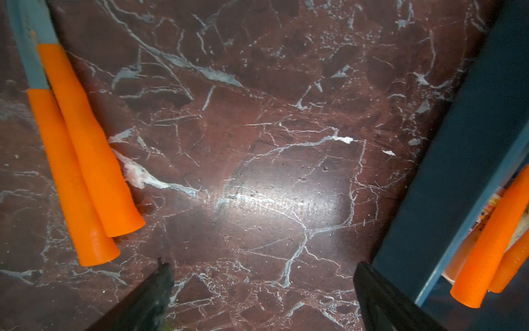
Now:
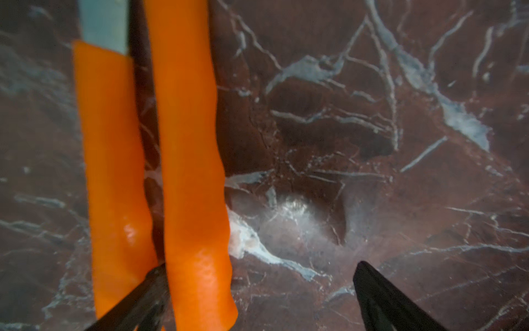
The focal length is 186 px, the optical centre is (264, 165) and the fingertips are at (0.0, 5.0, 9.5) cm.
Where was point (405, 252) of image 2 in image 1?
[243, 162]
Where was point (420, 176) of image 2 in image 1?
[216, 110]
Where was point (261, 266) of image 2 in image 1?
[158, 191]
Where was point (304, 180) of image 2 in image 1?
[153, 128]
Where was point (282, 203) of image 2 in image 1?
[149, 145]
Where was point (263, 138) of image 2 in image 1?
[122, 110]
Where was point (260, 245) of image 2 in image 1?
[150, 176]
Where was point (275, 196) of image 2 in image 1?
[143, 141]
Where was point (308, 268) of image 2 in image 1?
[188, 187]
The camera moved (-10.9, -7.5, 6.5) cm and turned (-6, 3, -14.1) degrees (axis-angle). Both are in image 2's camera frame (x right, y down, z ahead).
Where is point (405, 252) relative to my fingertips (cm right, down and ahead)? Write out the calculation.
Match in image 1: (243, 162)
Lens distortion: small
Without the rotation = (243, 162) rotated by (6, -3, 14.1) degrees = (237, 136)
Shift in x = 237 - 405 = -168 px
Pixels from centre = 237 - 264 = -27 px
Depth = (focal length * move right - pixels from centre * move ahead) / shift = (186 * (-10.9) - (-27) * 6.5) / (-168) = (-2027.4 - (-175.5)) / (-168) = -1851.9 / (-168) = 11.0 cm
Right of the camera ~ 8.4 cm
Down from the camera ~ 4.9 cm
Offset = (right, down, depth) - fingertips = (8.4, 4.9, 11.0) - (0.0, 5.0, 9.5) = (8.4, -0.1, 1.5) cm
Would closing now pinch that exact spot? no
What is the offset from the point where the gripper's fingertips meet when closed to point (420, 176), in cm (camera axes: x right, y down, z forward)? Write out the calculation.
Match in image 1: (216, 110)
Lens distortion: small
Without the rotation = (216, 110) rotated by (6, -3, 14.1) degrees = (222, 75)
Shift in x = 222 - 420 = -198 px
Pixels from centre = 222 - 264 = -42 px
Depth = (focal length * move right - pixels from centre * move ahead) / shift = (186 * (-10.9) - (-42) * 6.5) / (-198) = (-2027.4 - (-273)) / (-198) = -1754.4 / (-198) = 8.9 cm
Right of the camera = (x - centre x) * depth / focal length = (420 - 264) * 8.9 / 186 = 7.5 cm
Down from the camera = (y - centre y) * depth / focal length = (176 - 165) * 8.9 / 186 = 0.5 cm
Offset = (right, down, depth) - fingertips = (7.5, 0.5, 8.9) - (0.0, 5.0, 9.5) = (7.5, -4.5, -0.6) cm
Would closing now pinch that exact spot? no
